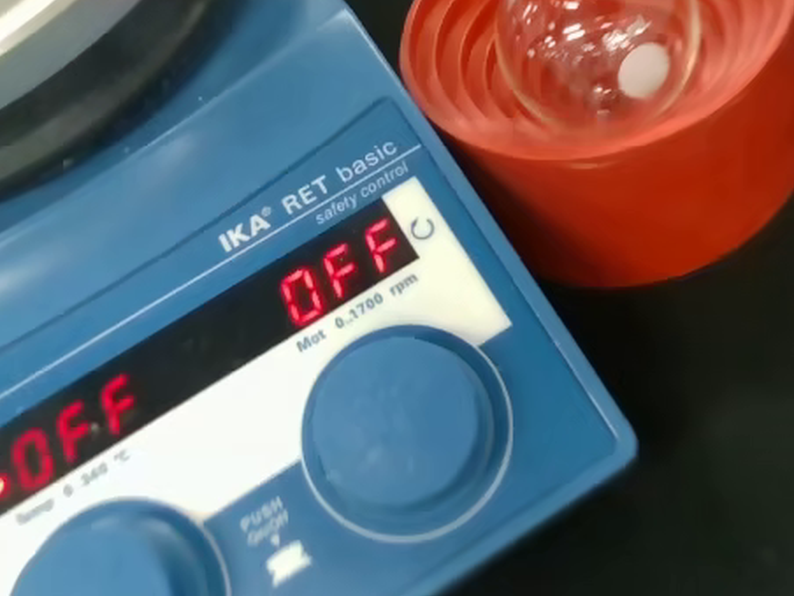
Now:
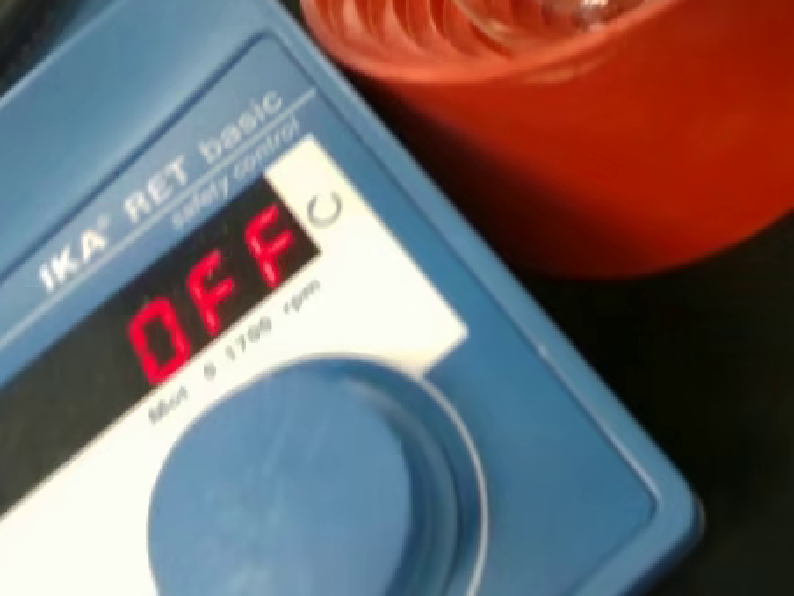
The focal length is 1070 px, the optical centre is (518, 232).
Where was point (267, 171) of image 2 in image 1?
[384, 196]
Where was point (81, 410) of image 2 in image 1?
[249, 335]
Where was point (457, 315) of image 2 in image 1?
[505, 313]
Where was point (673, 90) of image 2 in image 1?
[653, 182]
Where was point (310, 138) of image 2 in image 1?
[414, 179]
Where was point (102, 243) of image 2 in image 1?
[266, 225]
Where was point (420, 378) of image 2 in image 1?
[477, 348]
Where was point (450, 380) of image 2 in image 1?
[496, 352]
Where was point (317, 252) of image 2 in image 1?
[416, 257]
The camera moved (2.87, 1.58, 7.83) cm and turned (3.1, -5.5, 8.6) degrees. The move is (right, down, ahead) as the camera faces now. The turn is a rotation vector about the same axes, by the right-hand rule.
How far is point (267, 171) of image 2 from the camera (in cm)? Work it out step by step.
Same point in image 1: (384, 196)
Lens distortion: small
With the camera's turn undone = (384, 196) rotated by (-3.1, 5.5, -8.6) degrees = (488, 266)
Disparity in x = 488 - 267 = 221 px
Pixels from centre = 488 - 518 = -30 px
Depth = (focal length * move right - pixels from centre * move ahead) / disparity = (1070 * 2.87 - (-30) * 7.83) / 221 = (3070.9 - (-234.9)) / 221 = 3305.8 / 221 = 15.0 cm
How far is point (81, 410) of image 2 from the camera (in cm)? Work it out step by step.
Same point in image 1: (249, 335)
Lens distortion: small
With the camera's turn undone = (249, 335) rotated by (-3.1, 5.5, -8.6) degrees = (376, 422)
Disparity in x = 376 - 81 = 295 px
Pixels from centre = 376 - 518 = -142 px
Depth = (focal length * move right - pixels from centre * move ahead) / disparity = (1070 * 2.87 - (-142) * 7.83) / 295 = (3070.9 - (-1111.86)) / 295 = 4182.76 / 295 = 14.2 cm
